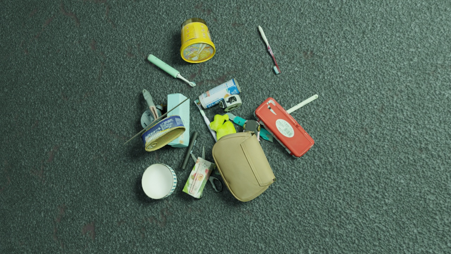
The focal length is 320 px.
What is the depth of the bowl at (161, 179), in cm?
107.3
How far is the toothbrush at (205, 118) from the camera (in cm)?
108.7
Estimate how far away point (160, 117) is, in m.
1.059
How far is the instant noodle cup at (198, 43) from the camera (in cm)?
110.8
